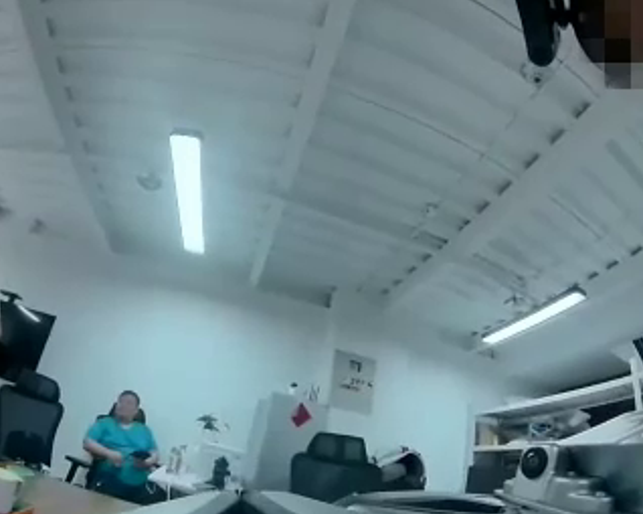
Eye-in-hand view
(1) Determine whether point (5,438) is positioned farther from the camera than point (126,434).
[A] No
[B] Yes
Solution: [A]
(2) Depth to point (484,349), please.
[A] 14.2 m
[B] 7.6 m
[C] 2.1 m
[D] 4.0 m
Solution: [D]
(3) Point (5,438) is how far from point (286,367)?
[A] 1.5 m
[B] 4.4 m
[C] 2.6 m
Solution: [C]
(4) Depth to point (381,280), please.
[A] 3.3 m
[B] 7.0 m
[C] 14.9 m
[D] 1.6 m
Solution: [A]
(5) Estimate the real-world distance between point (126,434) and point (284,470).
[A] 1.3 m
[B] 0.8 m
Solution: [A]
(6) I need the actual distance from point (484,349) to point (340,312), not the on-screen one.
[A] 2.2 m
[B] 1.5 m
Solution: [A]
